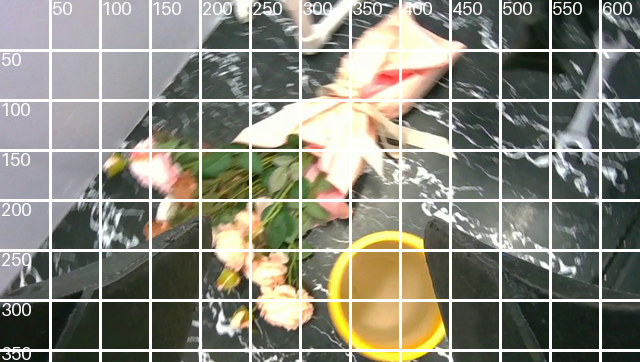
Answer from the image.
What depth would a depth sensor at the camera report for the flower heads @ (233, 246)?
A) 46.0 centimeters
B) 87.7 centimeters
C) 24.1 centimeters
A

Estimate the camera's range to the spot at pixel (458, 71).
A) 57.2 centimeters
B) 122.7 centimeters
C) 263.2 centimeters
A

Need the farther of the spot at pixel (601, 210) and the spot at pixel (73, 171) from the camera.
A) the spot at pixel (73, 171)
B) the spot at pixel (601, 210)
A

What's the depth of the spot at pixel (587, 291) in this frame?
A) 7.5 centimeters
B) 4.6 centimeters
A

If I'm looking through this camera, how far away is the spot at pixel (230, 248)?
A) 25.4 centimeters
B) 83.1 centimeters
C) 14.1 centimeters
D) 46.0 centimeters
D

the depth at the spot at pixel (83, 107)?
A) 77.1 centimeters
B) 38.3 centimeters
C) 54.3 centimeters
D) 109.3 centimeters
C

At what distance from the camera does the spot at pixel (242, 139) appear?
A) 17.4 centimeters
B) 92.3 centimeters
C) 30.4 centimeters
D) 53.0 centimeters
D

